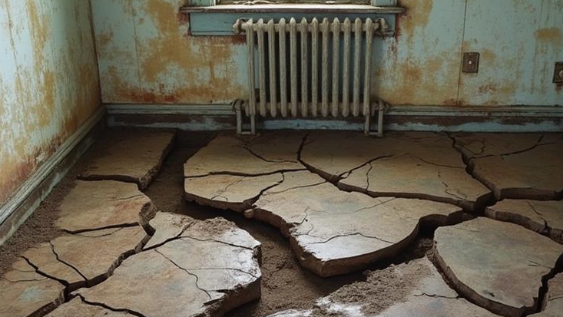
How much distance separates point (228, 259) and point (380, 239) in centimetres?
67

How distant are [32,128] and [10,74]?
32 cm

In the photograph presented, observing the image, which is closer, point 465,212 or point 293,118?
point 465,212

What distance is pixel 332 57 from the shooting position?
3.82 m

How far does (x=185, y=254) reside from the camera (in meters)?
2.64

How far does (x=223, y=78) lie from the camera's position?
13.3ft

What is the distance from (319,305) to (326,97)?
1827 mm

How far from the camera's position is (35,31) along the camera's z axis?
3222 mm

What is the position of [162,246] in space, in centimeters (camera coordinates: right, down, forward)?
(-53, 39, 272)

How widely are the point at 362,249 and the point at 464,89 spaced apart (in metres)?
1.80

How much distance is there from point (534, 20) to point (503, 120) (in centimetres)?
66

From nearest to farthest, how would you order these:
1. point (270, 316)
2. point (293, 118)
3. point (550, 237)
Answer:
point (270, 316)
point (550, 237)
point (293, 118)

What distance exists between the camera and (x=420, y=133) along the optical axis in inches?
158

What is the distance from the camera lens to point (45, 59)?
10.9 ft

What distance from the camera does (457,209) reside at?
9.64ft

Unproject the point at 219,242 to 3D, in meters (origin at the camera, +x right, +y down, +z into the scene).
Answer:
(-0.28, 0.38, 2.73)

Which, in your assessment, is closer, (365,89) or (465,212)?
(465,212)

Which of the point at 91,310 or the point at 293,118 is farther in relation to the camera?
the point at 293,118

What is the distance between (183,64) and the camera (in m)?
4.02

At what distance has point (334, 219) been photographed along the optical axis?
9.43 feet

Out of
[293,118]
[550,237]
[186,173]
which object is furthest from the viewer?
[293,118]

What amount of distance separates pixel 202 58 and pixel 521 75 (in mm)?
2071

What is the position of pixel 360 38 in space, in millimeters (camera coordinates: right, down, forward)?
(490, -741, 3763)
